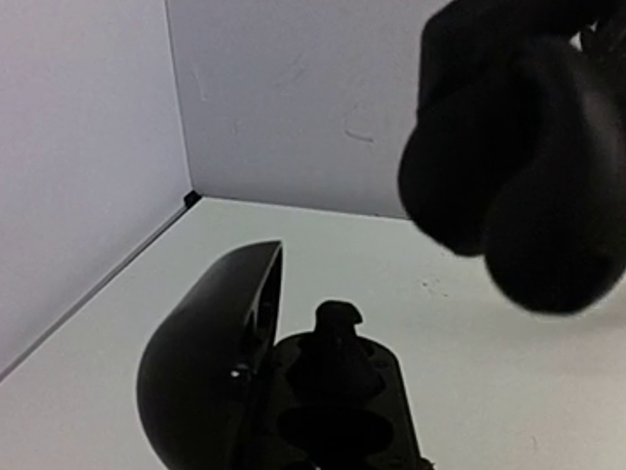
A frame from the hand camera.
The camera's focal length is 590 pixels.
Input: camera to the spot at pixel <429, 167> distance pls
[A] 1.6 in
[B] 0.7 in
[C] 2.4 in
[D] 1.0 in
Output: C
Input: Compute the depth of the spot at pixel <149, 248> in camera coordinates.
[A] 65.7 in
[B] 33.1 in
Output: B
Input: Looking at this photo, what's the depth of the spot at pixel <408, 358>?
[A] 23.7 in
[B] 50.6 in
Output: A
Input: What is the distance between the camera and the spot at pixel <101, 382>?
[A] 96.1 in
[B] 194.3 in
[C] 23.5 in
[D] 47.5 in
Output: C
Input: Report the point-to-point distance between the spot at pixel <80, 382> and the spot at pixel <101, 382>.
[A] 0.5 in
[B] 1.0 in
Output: B
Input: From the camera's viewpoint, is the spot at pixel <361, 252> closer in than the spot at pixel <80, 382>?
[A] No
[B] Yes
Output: A
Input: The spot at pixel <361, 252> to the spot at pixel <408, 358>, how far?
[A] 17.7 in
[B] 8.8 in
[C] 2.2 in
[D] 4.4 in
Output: B
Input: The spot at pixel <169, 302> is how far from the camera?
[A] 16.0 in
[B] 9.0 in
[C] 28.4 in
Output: C
